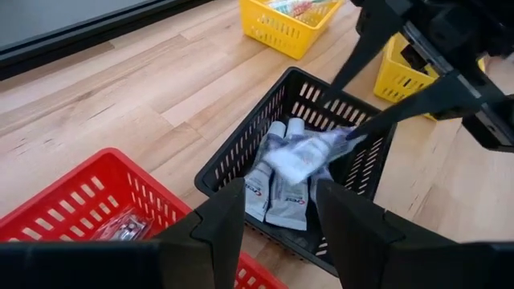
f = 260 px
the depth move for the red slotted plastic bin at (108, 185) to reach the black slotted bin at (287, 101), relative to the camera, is farther
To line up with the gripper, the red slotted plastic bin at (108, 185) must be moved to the right in this image.
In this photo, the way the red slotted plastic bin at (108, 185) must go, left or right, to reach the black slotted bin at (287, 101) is right.
